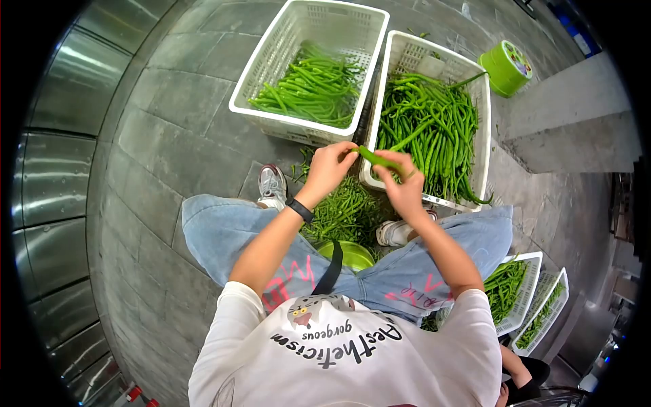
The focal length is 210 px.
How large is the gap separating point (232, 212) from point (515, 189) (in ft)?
3.987

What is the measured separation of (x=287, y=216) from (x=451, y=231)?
1.172 feet

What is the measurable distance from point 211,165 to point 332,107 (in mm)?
585

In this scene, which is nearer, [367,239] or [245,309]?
[245,309]

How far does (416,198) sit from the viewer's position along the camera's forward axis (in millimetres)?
330

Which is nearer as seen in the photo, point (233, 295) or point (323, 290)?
point (233, 295)

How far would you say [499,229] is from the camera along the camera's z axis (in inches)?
13.56

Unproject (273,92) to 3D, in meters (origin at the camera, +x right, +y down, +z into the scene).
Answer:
(-0.168, -0.344, 0.526)

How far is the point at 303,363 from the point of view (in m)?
0.221

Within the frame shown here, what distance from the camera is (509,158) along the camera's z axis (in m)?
0.744

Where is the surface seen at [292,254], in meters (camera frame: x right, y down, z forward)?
(-0.080, 0.095, 0.423)

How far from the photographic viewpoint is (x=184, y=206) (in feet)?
1.024

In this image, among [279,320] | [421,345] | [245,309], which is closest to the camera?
[421,345]

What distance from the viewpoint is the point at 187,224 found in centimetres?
31.7

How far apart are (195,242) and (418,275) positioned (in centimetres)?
46.8

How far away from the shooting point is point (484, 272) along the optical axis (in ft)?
1.208

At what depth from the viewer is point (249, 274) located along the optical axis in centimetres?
31.9

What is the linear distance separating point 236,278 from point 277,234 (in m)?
0.109

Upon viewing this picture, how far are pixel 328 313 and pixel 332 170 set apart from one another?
9.19 inches

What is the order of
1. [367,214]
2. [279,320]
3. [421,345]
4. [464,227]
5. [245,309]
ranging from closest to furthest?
[421,345] → [245,309] → [279,320] → [464,227] → [367,214]

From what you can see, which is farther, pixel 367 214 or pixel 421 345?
pixel 367 214

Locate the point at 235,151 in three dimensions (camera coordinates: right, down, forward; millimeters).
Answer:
(-406, -245, 797)

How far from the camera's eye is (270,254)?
33.0 centimetres
